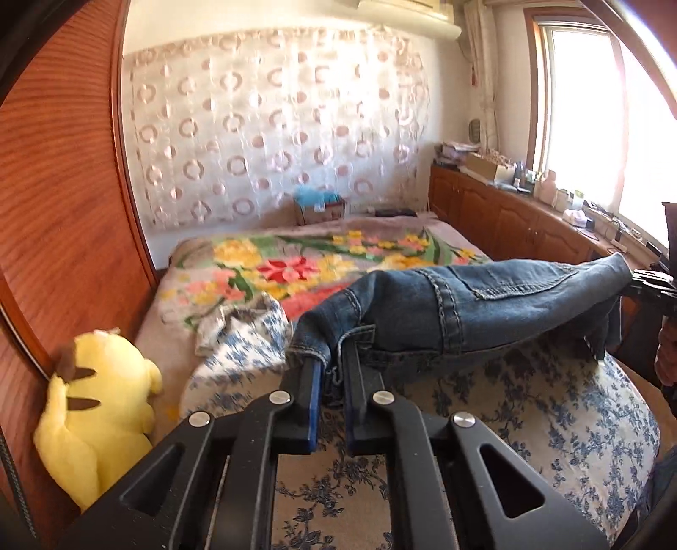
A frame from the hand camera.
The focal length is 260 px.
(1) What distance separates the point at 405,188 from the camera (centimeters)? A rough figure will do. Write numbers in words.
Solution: one hundred ninety-seven centimetres
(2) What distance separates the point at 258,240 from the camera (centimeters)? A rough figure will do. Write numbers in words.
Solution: one hundred thirteen centimetres
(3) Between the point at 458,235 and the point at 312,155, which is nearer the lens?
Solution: the point at 458,235
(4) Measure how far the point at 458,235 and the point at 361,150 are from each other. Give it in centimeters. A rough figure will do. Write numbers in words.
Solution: ninety-seven centimetres
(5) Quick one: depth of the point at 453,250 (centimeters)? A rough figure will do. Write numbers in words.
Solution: one hundred twelve centimetres
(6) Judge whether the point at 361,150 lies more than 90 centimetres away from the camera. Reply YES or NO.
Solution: YES
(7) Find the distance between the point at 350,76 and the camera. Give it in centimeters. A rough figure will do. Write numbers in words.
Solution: one hundred forty centimetres
